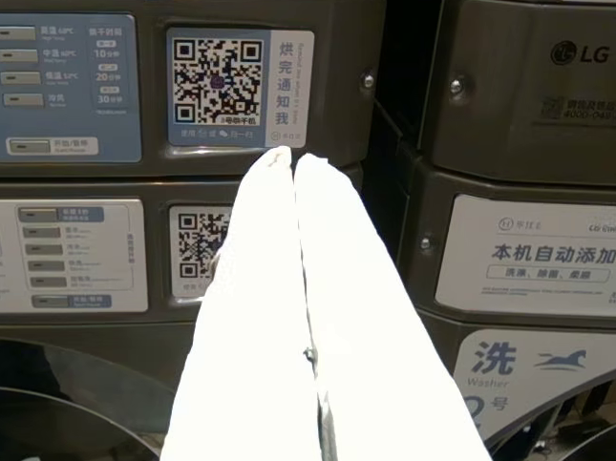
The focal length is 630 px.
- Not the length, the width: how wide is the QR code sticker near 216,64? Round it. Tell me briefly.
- Best guess: 6 centimeters.
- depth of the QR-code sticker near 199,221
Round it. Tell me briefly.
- Close to 49 centimeters.
